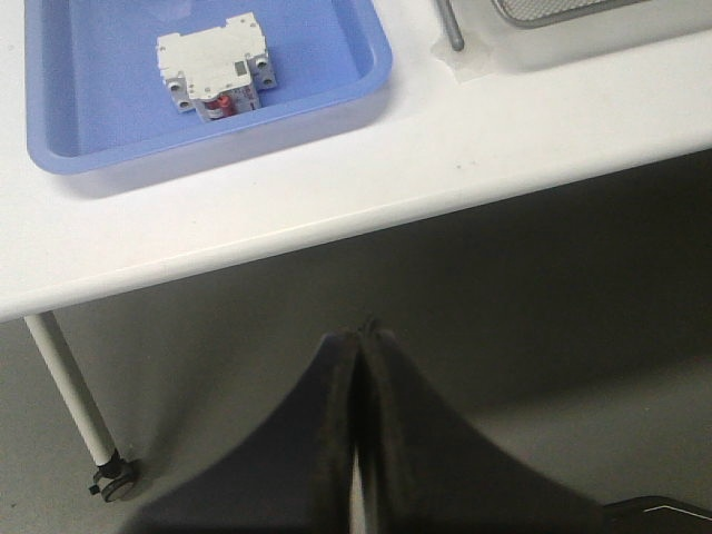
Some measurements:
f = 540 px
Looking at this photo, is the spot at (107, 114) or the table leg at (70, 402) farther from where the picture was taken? The table leg at (70, 402) is the farther one.
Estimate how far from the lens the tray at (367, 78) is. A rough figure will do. It's about 379 mm away.
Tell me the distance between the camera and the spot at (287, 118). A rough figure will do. Around 396 mm.
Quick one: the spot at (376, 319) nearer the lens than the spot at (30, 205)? no
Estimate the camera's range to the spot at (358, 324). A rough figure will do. Maybe 1134 mm.
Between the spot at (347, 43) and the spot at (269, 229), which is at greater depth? The spot at (347, 43) is deeper.
